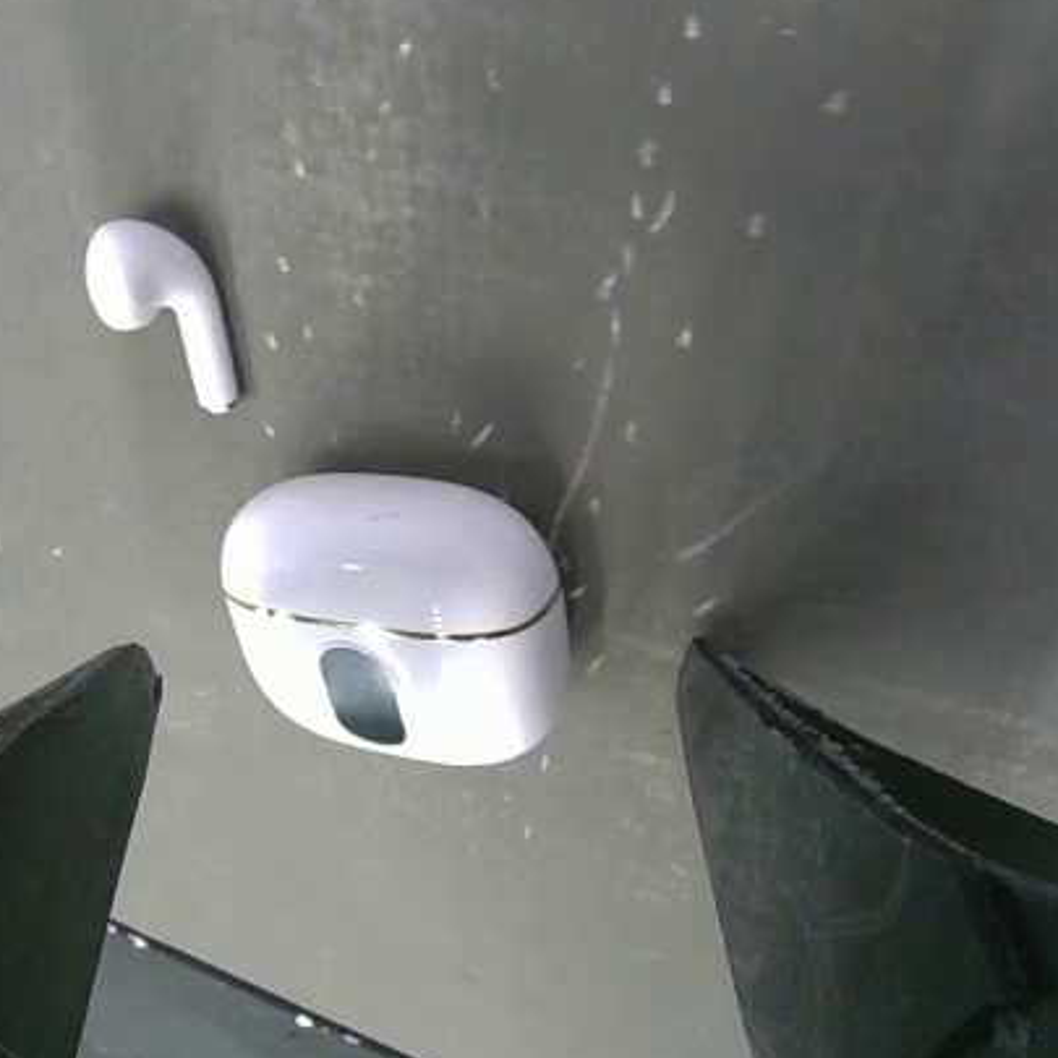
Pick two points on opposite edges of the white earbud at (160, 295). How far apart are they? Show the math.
True size ~ 2.5 cm
Endpoints: (92, 236), (230, 356)
Apparent size = sqrt((230 - 92)**2 + (356 - 236)**2) = 183 px
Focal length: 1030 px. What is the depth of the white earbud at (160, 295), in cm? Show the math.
Distance from the camera = focal length * true size / apparent size = 1030 * 2.5 / 183 = 14.1 cm
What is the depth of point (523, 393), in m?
0.139
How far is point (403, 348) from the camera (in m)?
0.144
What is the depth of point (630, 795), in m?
0.171
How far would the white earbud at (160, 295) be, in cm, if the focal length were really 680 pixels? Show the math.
Distance from the camera = focal length * true size / apparent size = 680 * 2.5 / 183 = 9.3 cm
